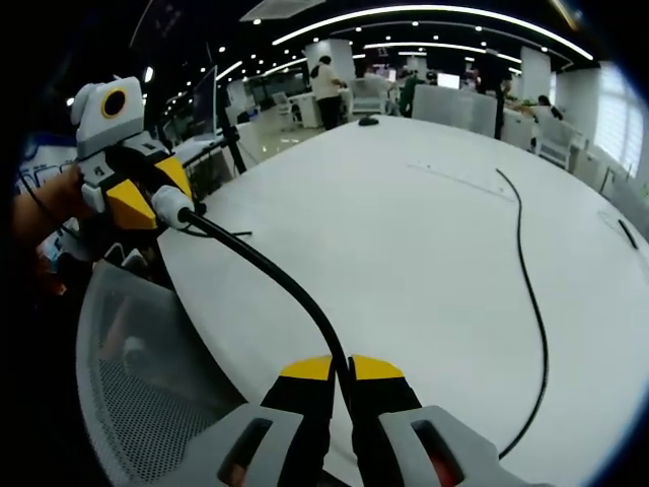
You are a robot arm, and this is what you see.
At which pixel can you see the gland, and how far away, in cm?
Answer:
(173,208), 9.2 cm
